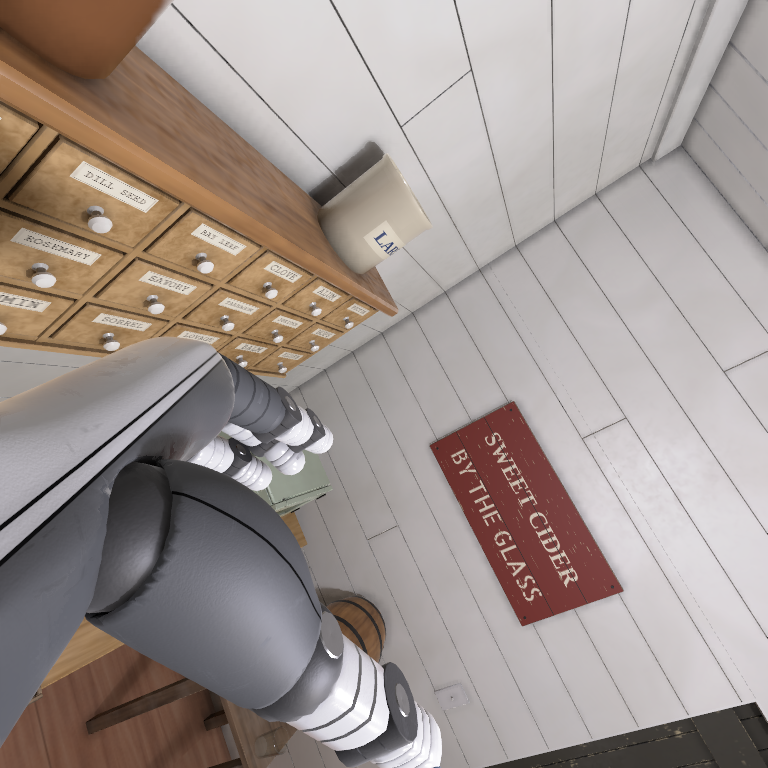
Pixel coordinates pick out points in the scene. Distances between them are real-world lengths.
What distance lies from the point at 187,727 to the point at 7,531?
243.5 centimetres

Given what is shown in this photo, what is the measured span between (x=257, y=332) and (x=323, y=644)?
77.4cm

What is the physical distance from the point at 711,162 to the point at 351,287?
4.190 feet

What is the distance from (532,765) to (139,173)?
2.174 meters

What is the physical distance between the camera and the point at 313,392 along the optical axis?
6.106 ft

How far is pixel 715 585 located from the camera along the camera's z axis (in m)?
1.287

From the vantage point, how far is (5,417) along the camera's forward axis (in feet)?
0.259

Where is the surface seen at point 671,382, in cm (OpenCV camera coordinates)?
(92.6, -0.5, 135.9)

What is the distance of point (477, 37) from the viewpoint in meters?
0.700

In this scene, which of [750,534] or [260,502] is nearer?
[260,502]

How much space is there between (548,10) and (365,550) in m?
1.696

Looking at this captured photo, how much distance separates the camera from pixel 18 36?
1.019ft

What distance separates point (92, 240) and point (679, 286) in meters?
1.569

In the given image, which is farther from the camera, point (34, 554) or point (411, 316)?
point (411, 316)

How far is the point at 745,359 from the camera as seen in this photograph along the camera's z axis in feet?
4.231

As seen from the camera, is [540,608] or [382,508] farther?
[382,508]

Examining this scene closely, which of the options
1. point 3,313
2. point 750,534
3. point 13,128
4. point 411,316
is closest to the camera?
point 13,128

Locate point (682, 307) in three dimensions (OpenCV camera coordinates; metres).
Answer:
(0.961, -0.246, 1.359)

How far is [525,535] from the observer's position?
148.0 cm

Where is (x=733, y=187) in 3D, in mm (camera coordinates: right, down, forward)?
(1048, -589, 1265)

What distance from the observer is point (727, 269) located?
1.319 meters

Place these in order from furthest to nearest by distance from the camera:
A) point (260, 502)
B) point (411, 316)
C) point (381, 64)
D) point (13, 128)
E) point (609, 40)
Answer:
point (411, 316) → point (609, 40) → point (381, 64) → point (13, 128) → point (260, 502)

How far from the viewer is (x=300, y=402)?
74.17 inches
